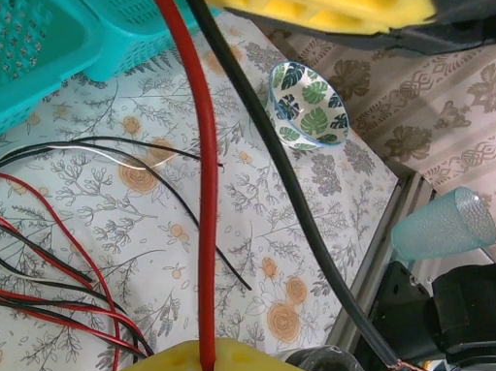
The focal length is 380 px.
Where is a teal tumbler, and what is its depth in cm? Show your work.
Location: (443, 226)
Edge pixels: (434, 197), (448, 255)
Apparent span = sqrt((448 - 434)^2 + (255 - 197)^2) = 60 px
True span ≈ 7.4 cm
Distance from the camera = focal length * true span / apparent span = 380 * 7.4 / 60 = 46.9 cm
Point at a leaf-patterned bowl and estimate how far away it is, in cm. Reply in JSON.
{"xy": [307, 104], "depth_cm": 49.9}
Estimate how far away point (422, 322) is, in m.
0.368
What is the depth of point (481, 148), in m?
0.548
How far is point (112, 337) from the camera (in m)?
0.284
